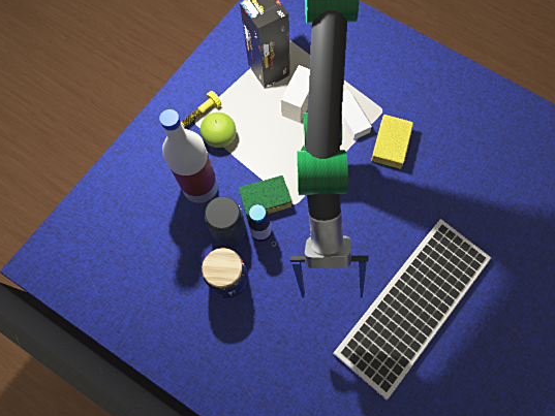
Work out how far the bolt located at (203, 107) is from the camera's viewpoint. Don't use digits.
forty-six inches
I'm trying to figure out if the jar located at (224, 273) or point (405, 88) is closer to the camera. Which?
the jar located at (224, 273)
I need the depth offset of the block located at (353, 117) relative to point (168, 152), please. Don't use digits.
eight inches
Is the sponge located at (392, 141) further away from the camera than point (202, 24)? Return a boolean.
false
